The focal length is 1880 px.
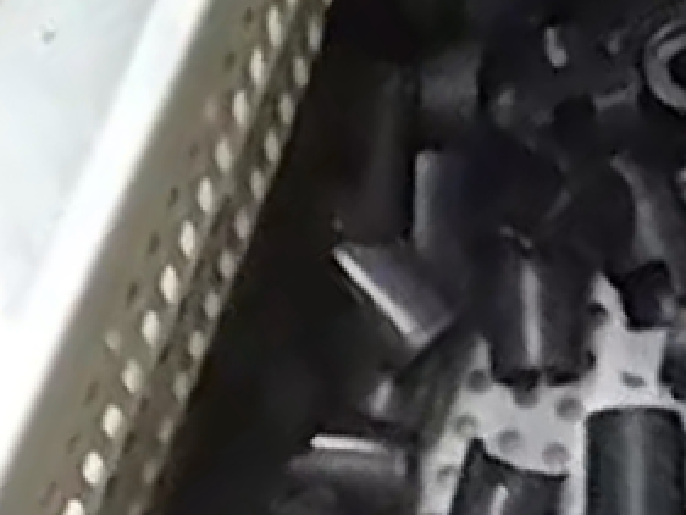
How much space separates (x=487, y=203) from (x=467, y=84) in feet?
0.163

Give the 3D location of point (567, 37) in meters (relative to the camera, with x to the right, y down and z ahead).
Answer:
(0.094, -0.092, 0.788)

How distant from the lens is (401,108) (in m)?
0.750

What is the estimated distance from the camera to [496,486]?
0.757m

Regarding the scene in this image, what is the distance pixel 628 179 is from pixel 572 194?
0.081 ft

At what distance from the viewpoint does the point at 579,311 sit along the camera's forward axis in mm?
790

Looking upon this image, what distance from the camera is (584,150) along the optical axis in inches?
30.66

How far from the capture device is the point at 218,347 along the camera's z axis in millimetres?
718

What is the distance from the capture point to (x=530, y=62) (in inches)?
30.29

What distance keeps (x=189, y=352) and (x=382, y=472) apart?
0.099m

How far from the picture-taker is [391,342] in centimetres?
73.7

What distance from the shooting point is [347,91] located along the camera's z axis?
0.742m

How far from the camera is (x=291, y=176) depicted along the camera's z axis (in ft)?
2.405

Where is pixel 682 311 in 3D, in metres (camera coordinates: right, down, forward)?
(0.141, 0.022, 0.786)

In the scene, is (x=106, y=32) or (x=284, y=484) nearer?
(x=106, y=32)

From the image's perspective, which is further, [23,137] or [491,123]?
[491,123]

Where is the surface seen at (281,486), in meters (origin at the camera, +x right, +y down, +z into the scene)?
(-0.023, 0.088, 0.724)

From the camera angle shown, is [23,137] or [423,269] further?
[423,269]

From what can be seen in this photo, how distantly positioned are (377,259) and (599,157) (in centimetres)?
10.8

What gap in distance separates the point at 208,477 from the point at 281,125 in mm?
139

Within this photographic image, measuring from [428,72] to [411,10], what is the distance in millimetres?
25
